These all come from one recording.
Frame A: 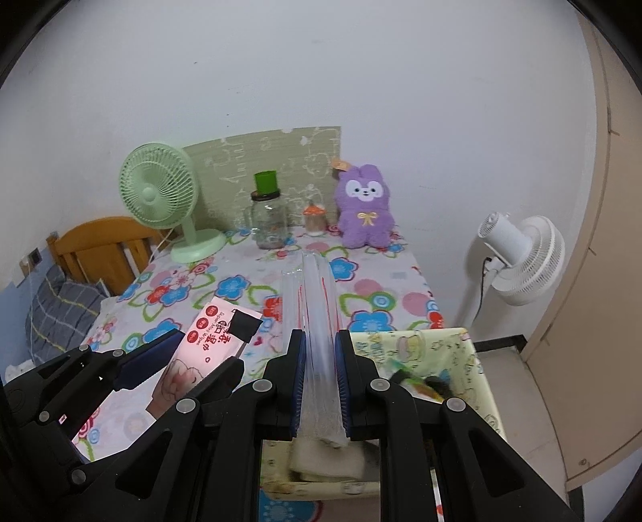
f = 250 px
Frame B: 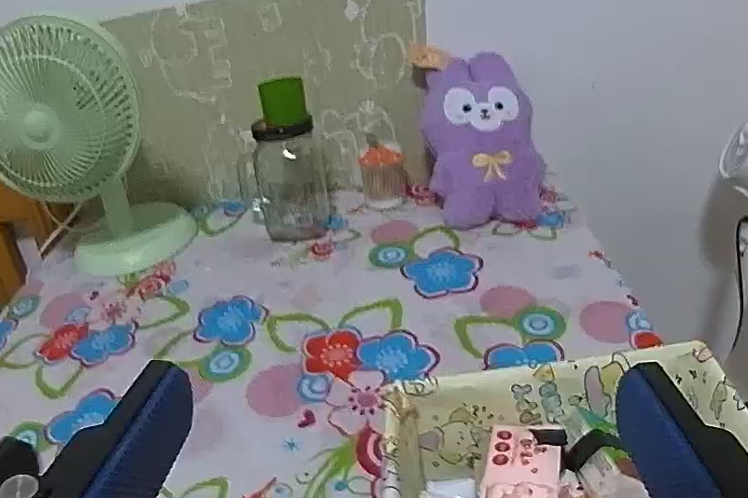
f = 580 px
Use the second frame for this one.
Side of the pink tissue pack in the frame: right.
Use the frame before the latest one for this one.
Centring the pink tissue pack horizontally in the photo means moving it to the right.
